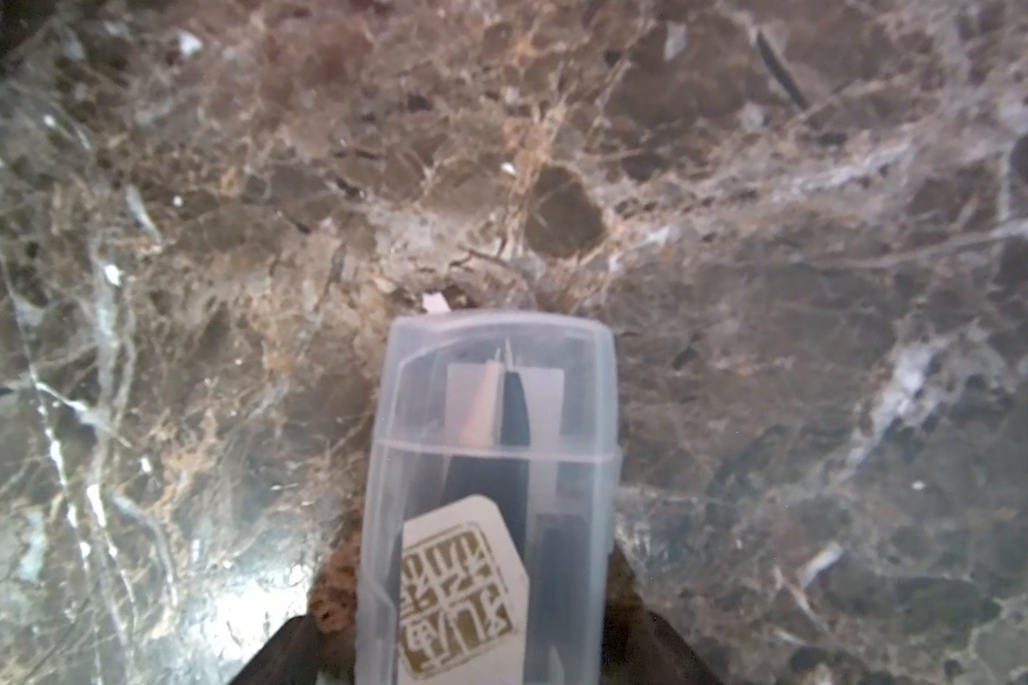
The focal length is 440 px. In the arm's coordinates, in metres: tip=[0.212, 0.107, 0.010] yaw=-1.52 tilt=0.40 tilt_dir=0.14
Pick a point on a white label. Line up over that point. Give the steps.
White label: pixel (462, 574)
Spot straight below the gripper: (462, 637)
Error right in the image ≈ 0.001 m
Error up in the image ≈ 0.021 m
Image right, in the arm's axes = (cos(yaw), sin(yaw)) = (cos(-1.52), sin(-1.52)) = (0.051, -0.999)
Image up, in the arm's axes = (-sin(yaw), cos(yaw)) = (0.999, 0.051)
Move = error right × image right + error up × image up = 0.001 × (0.051, -0.999) + 0.021 × (0.999, 0.051) = (0.021, 0.000) m
New position = tip + move = (0.212, 0.107) + (0.021, 0.000) = (0.233, 0.107) m
Length of the move = √(0.021² + 0.000²) = 0.021 m
Lined up already (within 0.02 m)? 0.021 ≥ 0.02, so no
